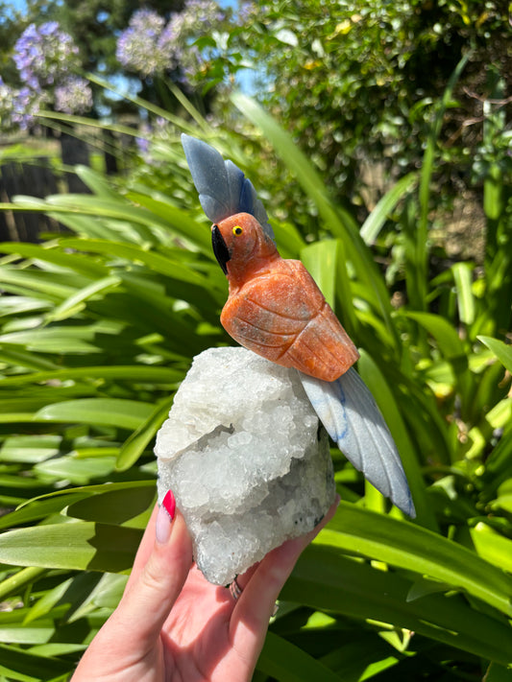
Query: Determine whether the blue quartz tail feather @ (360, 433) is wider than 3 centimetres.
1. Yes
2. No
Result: 2
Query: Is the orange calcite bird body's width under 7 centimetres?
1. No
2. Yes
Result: 2
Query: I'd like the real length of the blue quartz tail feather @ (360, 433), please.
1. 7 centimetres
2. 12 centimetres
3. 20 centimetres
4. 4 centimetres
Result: 1
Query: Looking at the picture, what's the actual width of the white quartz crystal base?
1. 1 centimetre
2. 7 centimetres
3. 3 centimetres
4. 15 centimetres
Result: 2
